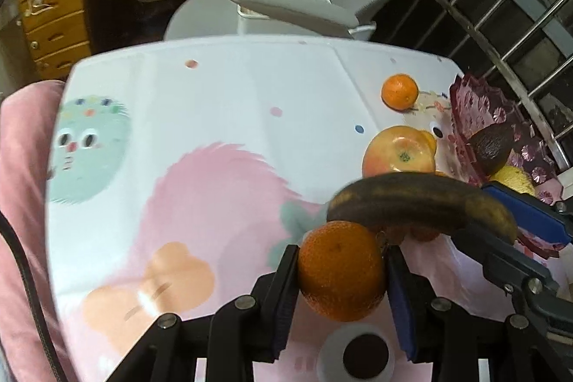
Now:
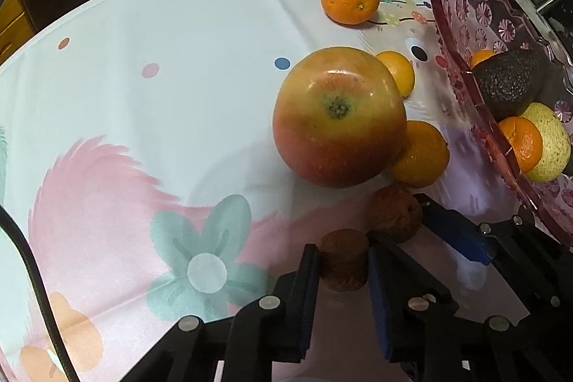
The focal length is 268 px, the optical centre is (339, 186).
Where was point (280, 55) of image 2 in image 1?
[358, 123]
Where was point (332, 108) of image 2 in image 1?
[402, 157]
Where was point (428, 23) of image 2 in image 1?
[444, 111]
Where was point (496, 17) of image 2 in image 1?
[493, 106]
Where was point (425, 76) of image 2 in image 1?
[440, 148]
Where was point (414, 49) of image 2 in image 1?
[435, 129]
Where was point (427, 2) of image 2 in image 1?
[445, 95]
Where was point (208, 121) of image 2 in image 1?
[318, 154]
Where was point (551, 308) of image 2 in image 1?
moved
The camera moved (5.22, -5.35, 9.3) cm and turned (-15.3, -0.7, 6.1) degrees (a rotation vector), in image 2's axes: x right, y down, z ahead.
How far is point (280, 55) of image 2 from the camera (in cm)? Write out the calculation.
In image 1: (358, 123)
Lens distortion: too large to triangulate
Depth ≈ 16.3 cm
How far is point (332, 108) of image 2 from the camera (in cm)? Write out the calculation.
In image 1: (402, 157)
Lens distortion: small
Corrected for the turn = (402, 157) rotated by (15.3, 0.7, -6.1) degrees = (402, 73)
Disparity in x = 402 - 332 = 70 px
Pixels from centre = 402 - 339 = 63 px
Depth = (focal length · move right - pixels from centre · move ahead) / disparity = (268 · 5.22 - 63 · 9.3) / 70 = (1398.96 - 585.9) / 70 = 813.06 / 70 = 11.6 cm
